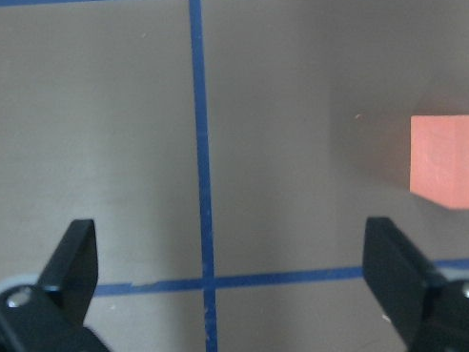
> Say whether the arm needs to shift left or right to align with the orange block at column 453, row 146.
Right.
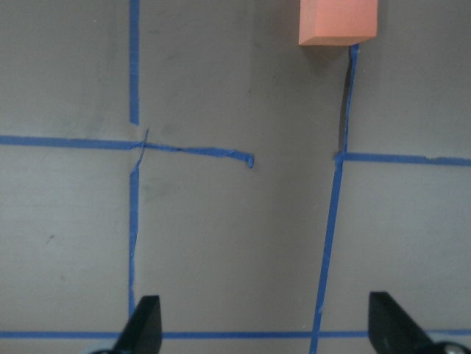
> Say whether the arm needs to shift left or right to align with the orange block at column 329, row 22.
Right.
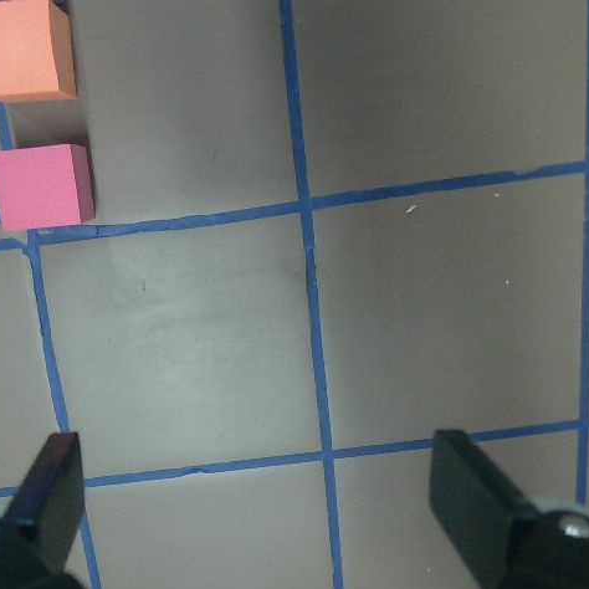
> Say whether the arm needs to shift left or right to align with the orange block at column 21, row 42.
Left.
